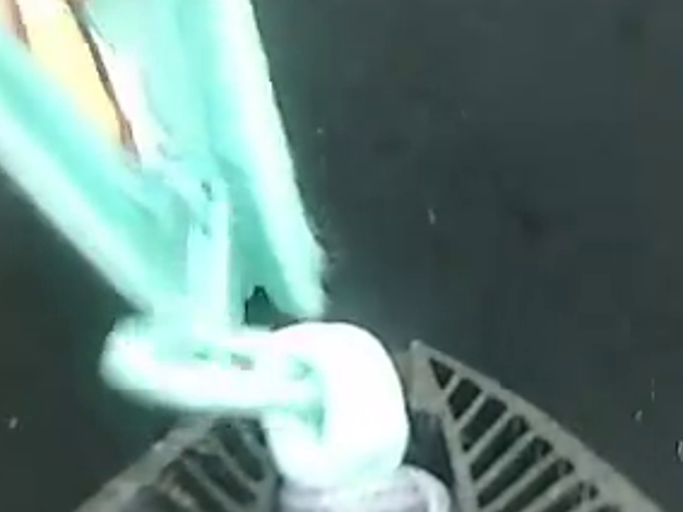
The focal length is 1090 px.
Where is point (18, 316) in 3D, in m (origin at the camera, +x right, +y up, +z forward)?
(-0.087, -0.016, 0.307)

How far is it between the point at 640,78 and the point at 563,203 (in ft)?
0.194

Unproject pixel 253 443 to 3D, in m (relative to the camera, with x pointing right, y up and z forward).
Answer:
(-0.009, -0.020, 0.117)

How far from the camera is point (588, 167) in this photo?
36.1 centimetres

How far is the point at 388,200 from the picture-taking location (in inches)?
13.40

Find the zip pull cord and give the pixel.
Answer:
(337, 393)

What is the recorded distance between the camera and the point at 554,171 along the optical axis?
1.171 ft

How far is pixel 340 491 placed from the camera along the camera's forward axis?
0.360 ft

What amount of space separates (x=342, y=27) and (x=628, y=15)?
106 millimetres

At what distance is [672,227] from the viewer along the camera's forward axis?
36.2cm

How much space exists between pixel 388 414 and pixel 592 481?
0.071ft

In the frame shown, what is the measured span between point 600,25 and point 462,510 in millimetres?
301

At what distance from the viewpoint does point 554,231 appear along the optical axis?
1.152ft

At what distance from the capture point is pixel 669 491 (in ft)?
1.104

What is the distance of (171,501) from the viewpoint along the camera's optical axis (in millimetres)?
108
